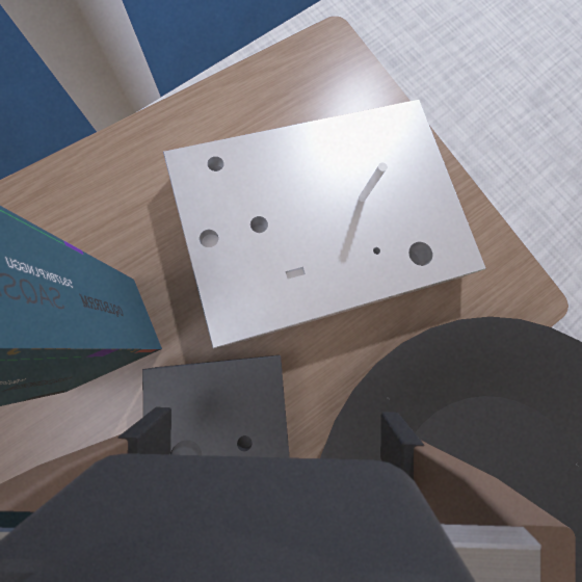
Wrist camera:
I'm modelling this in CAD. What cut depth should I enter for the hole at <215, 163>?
about 1.1 cm
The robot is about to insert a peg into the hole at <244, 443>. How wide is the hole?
about 0.8 cm
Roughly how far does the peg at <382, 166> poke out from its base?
about 3.4 cm
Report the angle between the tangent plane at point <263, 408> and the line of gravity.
about 90°
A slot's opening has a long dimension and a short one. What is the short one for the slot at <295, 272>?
about 0.5 cm
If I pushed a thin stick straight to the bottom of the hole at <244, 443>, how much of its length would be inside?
about 0.6 cm
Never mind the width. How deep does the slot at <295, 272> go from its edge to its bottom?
about 0.4 cm
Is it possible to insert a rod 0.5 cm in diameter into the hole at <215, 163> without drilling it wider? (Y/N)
Y
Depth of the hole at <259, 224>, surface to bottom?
about 1.4 cm
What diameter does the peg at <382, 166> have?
about 0.5 cm
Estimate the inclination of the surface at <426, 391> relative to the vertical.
about 71°
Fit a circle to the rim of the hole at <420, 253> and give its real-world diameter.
about 1.5 cm
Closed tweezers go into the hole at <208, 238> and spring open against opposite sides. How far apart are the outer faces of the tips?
about 1.1 cm
